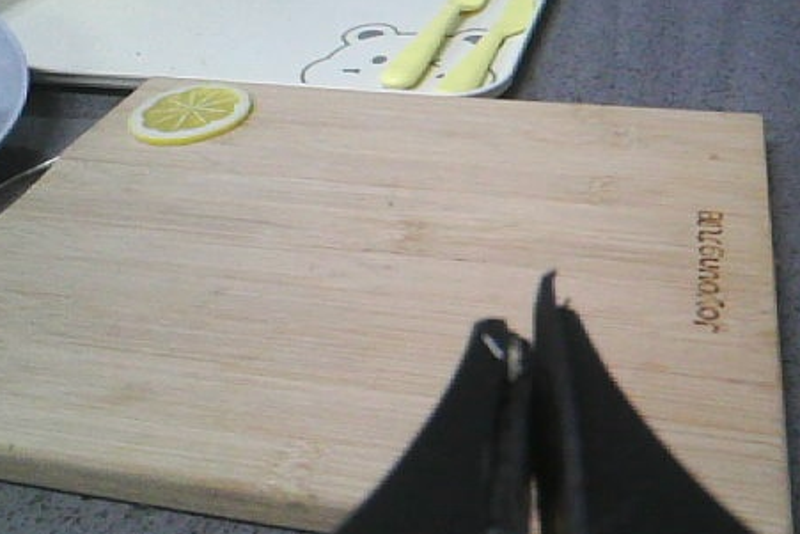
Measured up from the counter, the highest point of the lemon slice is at 2 cm.
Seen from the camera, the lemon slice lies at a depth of 44 cm.
